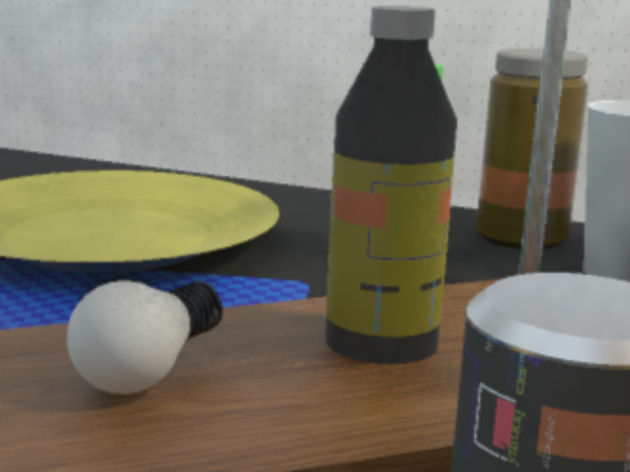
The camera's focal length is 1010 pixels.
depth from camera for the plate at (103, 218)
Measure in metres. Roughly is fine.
0.77 meters
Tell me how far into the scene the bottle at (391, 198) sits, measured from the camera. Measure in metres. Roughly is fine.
0.48 meters
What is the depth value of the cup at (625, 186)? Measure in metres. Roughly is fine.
0.66 meters
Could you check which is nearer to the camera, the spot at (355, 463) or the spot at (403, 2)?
The spot at (355, 463)
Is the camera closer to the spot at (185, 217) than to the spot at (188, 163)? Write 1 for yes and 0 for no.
1
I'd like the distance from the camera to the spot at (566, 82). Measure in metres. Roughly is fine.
0.72 meters
